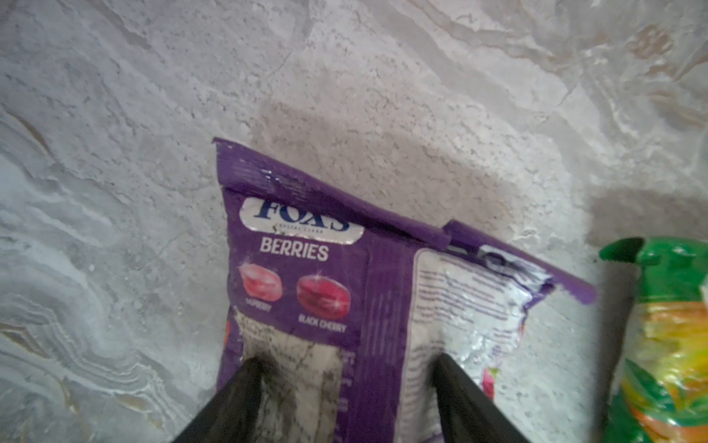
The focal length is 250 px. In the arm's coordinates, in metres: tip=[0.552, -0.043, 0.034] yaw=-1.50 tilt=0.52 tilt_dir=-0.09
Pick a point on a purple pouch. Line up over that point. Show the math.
Purple pouch: at (360, 289)
Going straight down, the gripper lands at: (348, 367)
Error right in the image ≈ 0.002 m
Error up in the image ≈ 0.031 m
Image right, in the arm's axes = (cos(yaw), sin(yaw)) = (cos(-1.50), sin(-1.50)) = (0.071, -0.997)
Image up, in the arm's axes = (-sin(yaw), cos(yaw)) = (0.997, 0.071)
Move = error right · image right + error up · image up = 0.002 · (0.071, -0.997) + 0.031 · (0.997, 0.071) = (0.031, 0.000) m
Target = tip + move = (0.552, -0.043) + (0.031, 0.000) = (0.583, -0.043) m
Distance to move = √(0.031² + 0.000²) = 0.031 m
Lined up to begin with (within 0.02 m)? 0.031 ≥ 0.02, so no
